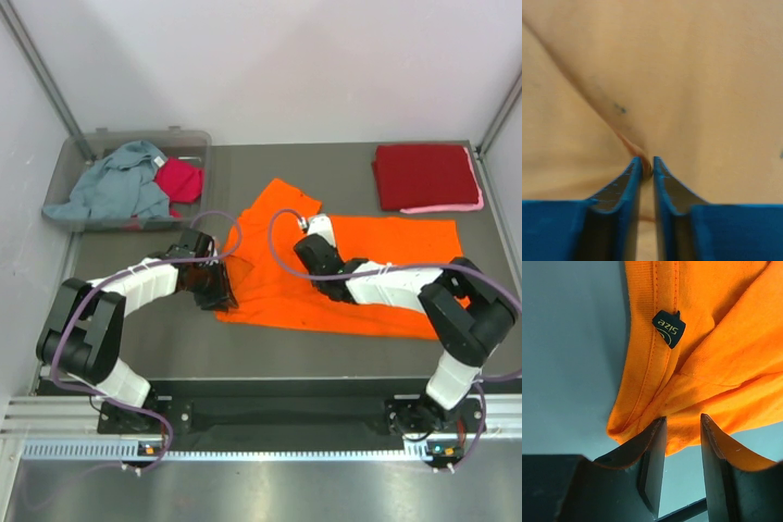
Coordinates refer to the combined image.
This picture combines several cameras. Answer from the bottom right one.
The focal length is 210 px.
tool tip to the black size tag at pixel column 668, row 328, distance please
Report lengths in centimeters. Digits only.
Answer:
6.9
